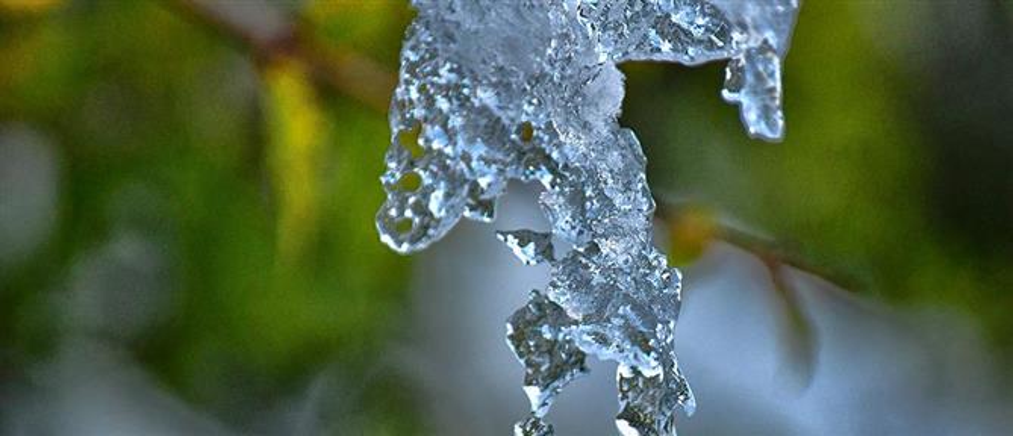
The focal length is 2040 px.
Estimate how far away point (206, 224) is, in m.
0.58
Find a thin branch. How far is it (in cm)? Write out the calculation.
Pixel: (763, 249)
Edges: (657, 206), (857, 285)
Span in pixels = √((857 − 657)² + (285 − 206)²) = 215 px
True span ≈ 4.8 cm
Depth = focal length × true span / span in pixels = 2040 × 4.8 / 215 = 45.5 cm
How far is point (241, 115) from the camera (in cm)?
60.4
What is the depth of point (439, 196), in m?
0.29
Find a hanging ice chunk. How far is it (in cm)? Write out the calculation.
Pixel: (544, 350)
Edges: (535, 291), (544, 415)
Span in pixels = √((544 − 535)² + (415 − 291)²) = 124 px
True span ≈ 1.9 cm
Depth = focal length × true span / span in pixels = 2040 × 1.9 / 124 = 31.3 cm
